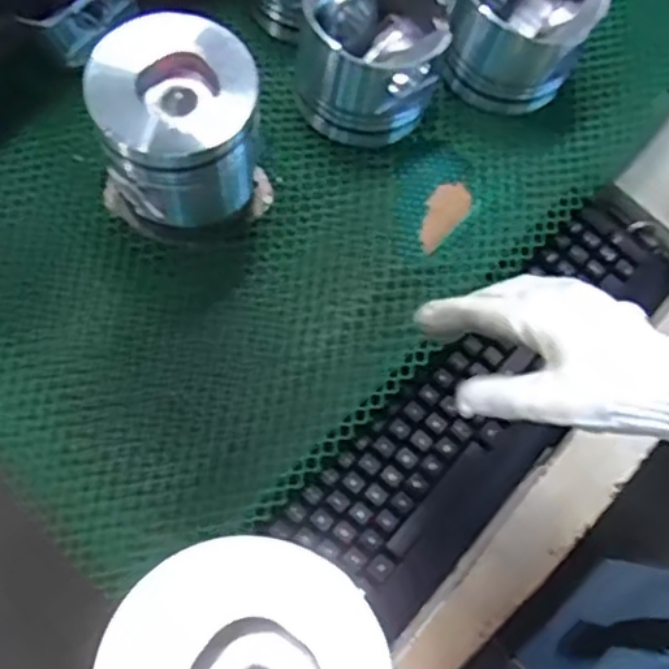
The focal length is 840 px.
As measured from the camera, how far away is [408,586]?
2.132 ft

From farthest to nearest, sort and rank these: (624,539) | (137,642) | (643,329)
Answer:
(624,539)
(643,329)
(137,642)

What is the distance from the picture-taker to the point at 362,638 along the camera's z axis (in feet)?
1.025

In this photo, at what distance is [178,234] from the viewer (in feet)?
2.079

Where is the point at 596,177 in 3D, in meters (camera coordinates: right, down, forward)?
(0.216, -0.129, 0.702)

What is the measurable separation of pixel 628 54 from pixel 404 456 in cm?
40.5

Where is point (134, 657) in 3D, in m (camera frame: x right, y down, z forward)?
(-0.075, 0.122, 0.312)

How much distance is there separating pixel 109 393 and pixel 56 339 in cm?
6.0

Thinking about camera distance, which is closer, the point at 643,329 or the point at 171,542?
the point at 643,329

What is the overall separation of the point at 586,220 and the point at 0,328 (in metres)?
0.510

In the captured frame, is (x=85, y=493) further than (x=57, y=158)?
No

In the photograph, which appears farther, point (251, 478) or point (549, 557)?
point (549, 557)

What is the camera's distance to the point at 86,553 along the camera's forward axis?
0.560 m

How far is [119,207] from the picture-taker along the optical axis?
638 millimetres

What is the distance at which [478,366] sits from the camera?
696mm

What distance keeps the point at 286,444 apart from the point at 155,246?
0.599 feet

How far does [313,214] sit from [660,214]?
1.115ft

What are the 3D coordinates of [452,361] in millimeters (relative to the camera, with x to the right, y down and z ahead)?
(97, 22, 699)

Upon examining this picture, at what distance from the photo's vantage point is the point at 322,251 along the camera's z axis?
0.639 meters

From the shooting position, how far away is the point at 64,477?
0.571 metres

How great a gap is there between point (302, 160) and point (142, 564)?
1.079ft

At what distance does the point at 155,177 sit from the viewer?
0.561 meters

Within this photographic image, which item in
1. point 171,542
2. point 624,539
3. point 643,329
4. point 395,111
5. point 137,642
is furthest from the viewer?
point 624,539
